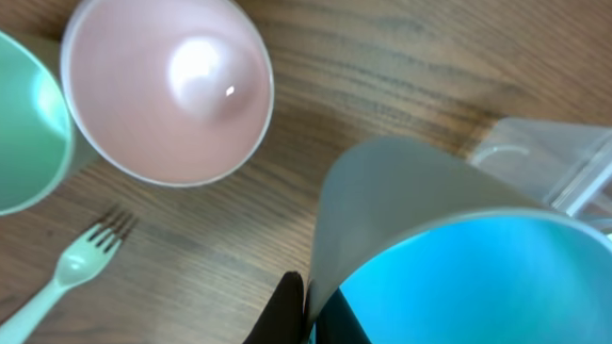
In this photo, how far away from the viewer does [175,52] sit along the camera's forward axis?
0.632 feet

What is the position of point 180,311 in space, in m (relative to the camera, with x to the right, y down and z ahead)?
(-0.090, 0.101, 0.253)

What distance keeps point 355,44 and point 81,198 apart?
19.9 cm

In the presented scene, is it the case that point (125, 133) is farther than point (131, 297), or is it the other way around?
point (131, 297)

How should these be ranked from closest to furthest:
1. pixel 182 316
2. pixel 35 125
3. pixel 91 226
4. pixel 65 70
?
pixel 65 70, pixel 35 125, pixel 91 226, pixel 182 316

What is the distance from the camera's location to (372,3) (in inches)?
7.86

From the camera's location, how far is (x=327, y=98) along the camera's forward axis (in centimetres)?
21.4

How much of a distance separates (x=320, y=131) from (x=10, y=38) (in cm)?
15.2

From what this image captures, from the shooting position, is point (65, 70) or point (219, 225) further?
point (219, 225)

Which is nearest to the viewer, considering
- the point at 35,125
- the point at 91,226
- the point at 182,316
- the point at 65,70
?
the point at 65,70

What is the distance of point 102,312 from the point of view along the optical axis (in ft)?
0.82

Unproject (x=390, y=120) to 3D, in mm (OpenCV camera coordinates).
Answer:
(54, -33, 220)

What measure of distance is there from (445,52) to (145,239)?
22.9 cm

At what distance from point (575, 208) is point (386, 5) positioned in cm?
14.3

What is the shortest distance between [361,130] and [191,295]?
0.17 m

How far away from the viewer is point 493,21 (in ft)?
0.68

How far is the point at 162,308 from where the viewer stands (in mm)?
251

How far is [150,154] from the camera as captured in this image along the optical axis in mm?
144

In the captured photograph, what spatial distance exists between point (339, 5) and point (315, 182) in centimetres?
10.9

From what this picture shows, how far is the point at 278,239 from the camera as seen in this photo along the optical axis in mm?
240

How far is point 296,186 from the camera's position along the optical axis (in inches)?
9.04

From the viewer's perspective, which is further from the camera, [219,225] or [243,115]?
[219,225]

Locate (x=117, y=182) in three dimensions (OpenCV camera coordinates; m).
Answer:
(-0.120, 0.007, 0.222)
